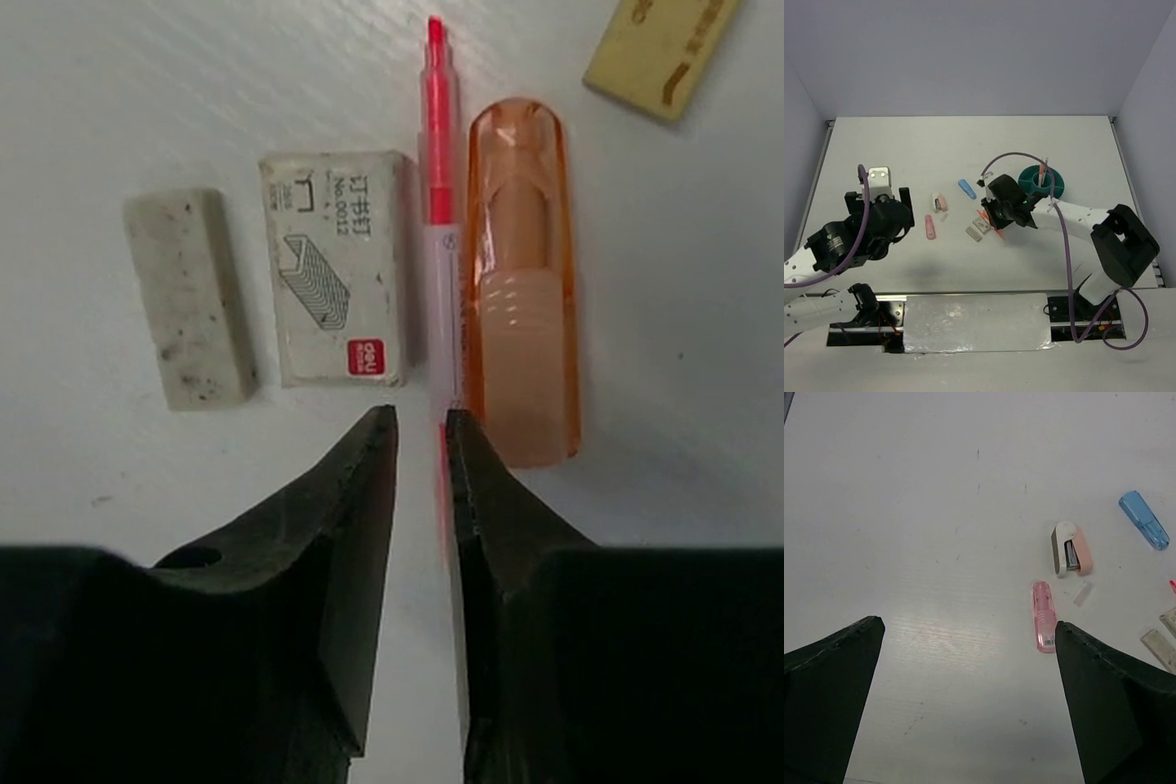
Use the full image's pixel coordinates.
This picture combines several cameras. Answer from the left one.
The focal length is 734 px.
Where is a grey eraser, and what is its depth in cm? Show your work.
Pixel: (186, 298)
Edge pixels: (169, 190), (214, 408)
Size in pixels = sqrt((214 - 169)**2 + (408 - 190)**2) = 223 px
Actual size ~ 5.3 cm
Distance from the camera = focal length * actual size / size in pixels = 734 * 5.3 / 223 = 17.4 cm
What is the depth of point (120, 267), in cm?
18.6
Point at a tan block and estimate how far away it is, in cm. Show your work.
Pixel: (669, 23)
Edge pixels: (619, 1), (718, 48)
Size in pixels = sqrt((718 - 619)**2 + (48 - 1)**2) = 110 px
Actual size ~ 2.2 cm
Distance from the camera = focal length * actual size / size in pixels = 734 * 2.2 / 110 = 14.7 cm
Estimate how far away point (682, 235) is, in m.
0.168
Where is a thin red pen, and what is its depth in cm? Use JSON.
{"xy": [436, 168], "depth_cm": 16.6}
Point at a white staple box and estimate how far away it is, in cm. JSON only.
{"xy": [335, 265], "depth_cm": 16.4}
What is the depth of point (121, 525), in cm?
20.6
